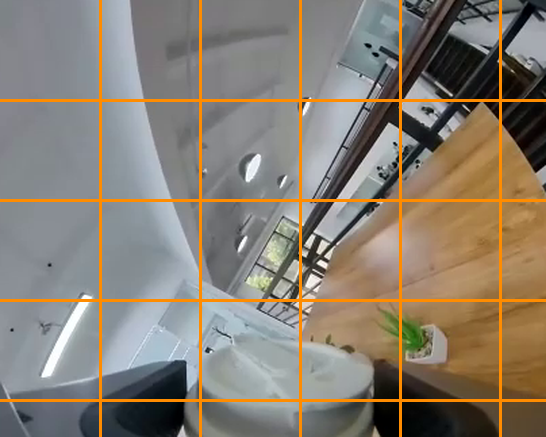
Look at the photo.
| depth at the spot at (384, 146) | 5.00 meters |
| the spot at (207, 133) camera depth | 3.58 meters |
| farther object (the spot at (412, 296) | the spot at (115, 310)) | The spot at (115, 310) |
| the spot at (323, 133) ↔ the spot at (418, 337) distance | 6.38 meters |
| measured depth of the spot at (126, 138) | 1.37 meters |
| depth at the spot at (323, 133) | 5.87 meters |
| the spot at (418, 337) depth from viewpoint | 0.21 meters |
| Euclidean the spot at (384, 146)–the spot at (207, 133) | 4.30 meters |
